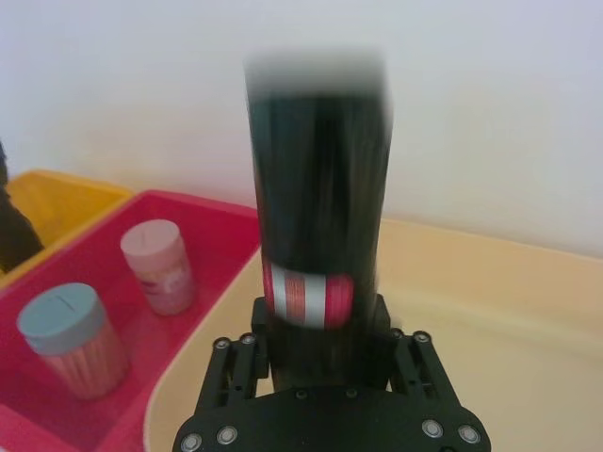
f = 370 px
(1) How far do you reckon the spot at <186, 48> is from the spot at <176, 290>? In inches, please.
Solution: 9.2
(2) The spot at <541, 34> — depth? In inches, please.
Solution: 9.9
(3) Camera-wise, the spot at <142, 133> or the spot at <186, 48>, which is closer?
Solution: spot at <186, 48>
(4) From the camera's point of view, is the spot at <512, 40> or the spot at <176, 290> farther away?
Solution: spot at <176, 290>
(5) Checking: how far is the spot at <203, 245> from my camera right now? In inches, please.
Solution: 16.4
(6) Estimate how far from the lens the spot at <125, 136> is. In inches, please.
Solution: 18.0
